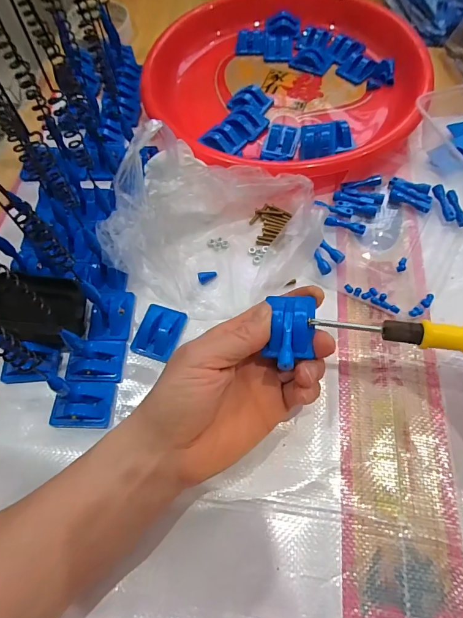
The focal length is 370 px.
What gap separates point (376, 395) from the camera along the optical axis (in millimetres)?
276

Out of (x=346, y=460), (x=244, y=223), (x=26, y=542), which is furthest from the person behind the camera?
(x=244, y=223)

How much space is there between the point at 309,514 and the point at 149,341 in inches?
6.69

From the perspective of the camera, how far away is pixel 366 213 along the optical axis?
0.35 meters

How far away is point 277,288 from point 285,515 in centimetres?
16.4

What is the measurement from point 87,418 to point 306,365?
0.17 metres

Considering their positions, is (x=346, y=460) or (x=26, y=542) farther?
(x=346, y=460)

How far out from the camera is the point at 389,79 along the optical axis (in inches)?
16.62

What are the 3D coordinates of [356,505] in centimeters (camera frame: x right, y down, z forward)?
(8.3, 13.1, 24.6)

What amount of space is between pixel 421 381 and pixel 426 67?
32.9cm

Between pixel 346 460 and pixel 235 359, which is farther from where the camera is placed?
pixel 346 460

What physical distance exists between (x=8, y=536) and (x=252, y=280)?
0.24 m

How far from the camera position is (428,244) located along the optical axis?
0.33 m

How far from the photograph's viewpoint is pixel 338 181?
1.201 ft

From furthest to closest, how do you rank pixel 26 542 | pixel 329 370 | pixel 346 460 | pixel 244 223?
pixel 244 223
pixel 329 370
pixel 346 460
pixel 26 542

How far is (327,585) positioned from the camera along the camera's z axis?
0.23 m

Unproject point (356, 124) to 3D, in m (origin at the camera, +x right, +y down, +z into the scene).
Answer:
(0.136, -0.201, 0.408)

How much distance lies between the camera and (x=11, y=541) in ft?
0.68

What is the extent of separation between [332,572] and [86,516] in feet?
0.51

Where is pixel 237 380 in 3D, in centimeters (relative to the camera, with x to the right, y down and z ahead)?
(0.4, 4.7, 24.9)

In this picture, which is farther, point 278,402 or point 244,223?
point 244,223

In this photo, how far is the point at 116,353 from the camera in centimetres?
30.5

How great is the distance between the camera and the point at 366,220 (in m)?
0.35
